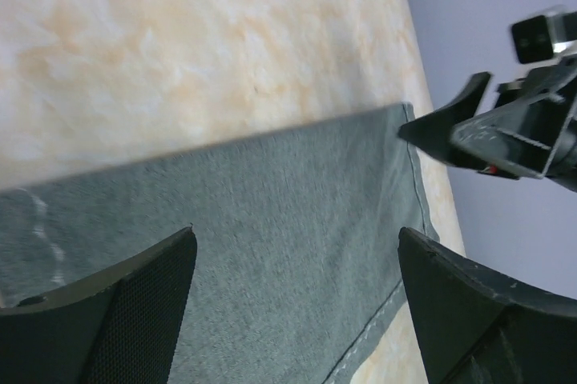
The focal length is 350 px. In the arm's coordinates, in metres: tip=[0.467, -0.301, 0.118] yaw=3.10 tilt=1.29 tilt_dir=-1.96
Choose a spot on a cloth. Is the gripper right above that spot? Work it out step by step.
Cloth: pixel (297, 199)
Going straight down, the gripper lands at: (175, 250)
Offset right in the image ≈ 0.113 m
Offset up in the image ≈ 0.053 m
Image right, in the arm's axes = (cos(yaw), sin(yaw)) = (cos(3.10), sin(3.10)) = (-0.999, 0.042)
Image up, in the arm's axes = (-sin(yaw), cos(yaw)) = (-0.042, -0.999)
Move = offset right × image right + offset up × image up = 0.113 × (-0.999, 0.042) + 0.053 × (-0.042, -0.999) = (-0.115, -0.048) m
Target = tip + move = (0.467, -0.301) + (-0.115, -0.048) = (0.352, -0.349) m
Distance to move = √((-0.115)² + (-0.048)²) = 0.125 m
Lined up (within 0.02 m)? 0.125 ≥ 0.02, so no
